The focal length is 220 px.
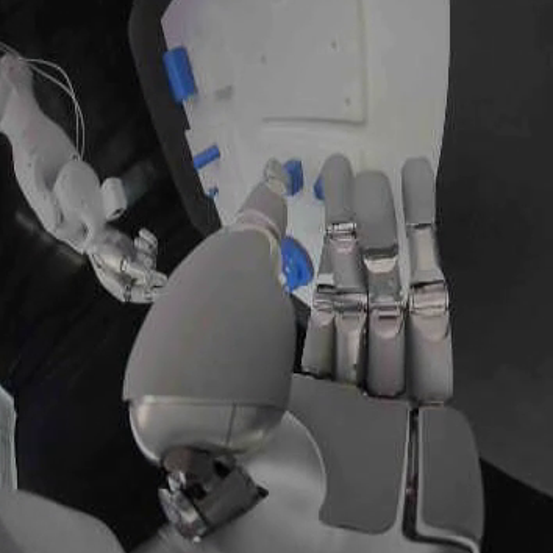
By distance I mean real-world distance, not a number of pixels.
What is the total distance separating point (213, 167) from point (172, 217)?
0.900 meters

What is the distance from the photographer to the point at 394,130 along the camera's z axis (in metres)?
0.104

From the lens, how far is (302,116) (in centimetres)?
14.2

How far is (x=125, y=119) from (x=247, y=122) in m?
0.689

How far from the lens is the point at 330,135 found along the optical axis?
140mm

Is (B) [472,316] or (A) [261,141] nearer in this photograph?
(B) [472,316]

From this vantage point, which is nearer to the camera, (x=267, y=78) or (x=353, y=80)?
(x=353, y=80)

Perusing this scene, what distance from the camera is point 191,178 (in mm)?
490

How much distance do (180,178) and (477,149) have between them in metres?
0.658

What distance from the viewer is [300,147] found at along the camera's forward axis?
0.547 feet

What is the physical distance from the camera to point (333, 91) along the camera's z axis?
4.46 inches

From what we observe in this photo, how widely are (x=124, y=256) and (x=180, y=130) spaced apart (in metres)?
0.288

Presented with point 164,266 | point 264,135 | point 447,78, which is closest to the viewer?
point 447,78

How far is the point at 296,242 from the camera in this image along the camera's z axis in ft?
0.826

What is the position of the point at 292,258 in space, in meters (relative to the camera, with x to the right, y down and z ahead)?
(0.020, -0.018, 0.257)

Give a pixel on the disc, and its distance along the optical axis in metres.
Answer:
[292,266], 0.263 metres

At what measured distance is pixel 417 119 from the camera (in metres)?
0.090

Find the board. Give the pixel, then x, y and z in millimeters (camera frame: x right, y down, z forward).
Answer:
[372,53], at (54, -103, 87)

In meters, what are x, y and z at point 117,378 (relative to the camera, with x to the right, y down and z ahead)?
(-0.695, 0.367, 0.754)
